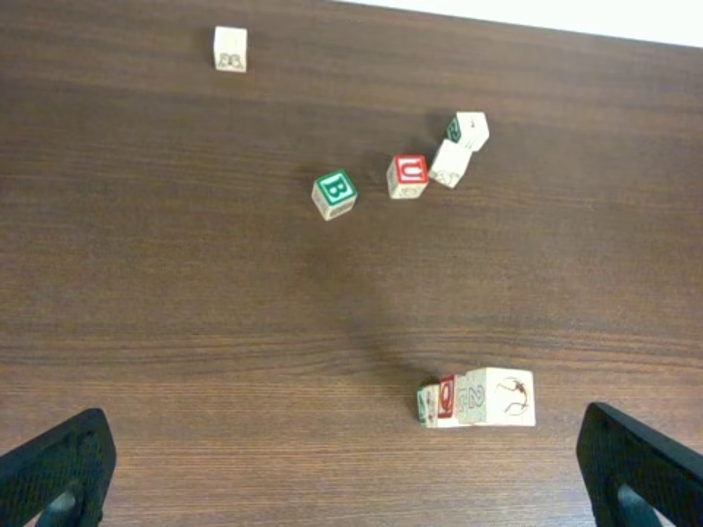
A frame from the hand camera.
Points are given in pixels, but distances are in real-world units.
The segment joining the point at (375, 123) and the point at (416, 494) has a length of 36 cm.
The segment joining the point at (646, 286) and the point at (28, 167) has a length of 61 cm.
The segment joining the point at (396, 65) and the point at (93, 72) has a length of 31 cm.
